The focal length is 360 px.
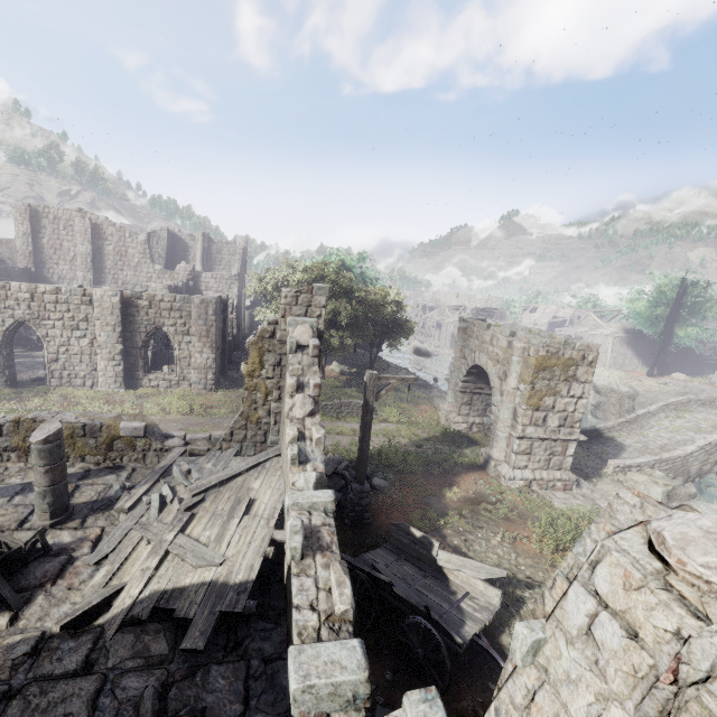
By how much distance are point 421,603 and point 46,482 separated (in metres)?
8.31

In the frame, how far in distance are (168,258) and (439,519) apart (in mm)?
47543

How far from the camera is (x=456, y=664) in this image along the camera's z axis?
22.6 ft

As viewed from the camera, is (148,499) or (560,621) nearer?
(560,621)

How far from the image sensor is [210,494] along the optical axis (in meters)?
8.52

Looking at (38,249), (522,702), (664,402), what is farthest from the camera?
(38,249)

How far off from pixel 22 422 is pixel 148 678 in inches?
321

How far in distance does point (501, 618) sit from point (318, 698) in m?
6.12

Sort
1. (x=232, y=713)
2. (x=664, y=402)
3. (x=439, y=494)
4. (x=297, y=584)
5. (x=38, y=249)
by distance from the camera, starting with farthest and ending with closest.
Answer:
(x=38, y=249) > (x=664, y=402) > (x=439, y=494) > (x=232, y=713) > (x=297, y=584)

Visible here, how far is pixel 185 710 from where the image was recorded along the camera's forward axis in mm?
4625

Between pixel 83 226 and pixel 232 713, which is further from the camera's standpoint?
pixel 83 226

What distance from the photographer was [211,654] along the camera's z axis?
563cm

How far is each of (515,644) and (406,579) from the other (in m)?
6.77

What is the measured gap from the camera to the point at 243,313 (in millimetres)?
49750

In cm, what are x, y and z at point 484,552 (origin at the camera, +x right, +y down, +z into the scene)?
(355, 548, 1011)

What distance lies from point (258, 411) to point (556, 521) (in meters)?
10.7

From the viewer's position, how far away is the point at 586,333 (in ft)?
181

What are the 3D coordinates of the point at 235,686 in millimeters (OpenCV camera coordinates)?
(-1792, 4788, 5238)

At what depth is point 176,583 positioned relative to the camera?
6.52 m

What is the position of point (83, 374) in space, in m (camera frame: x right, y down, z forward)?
(-15.93, 0.94, 20.77)

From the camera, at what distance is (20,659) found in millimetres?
5301

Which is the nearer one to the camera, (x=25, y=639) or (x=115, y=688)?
(x=115, y=688)

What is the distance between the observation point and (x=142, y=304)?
20.6 m
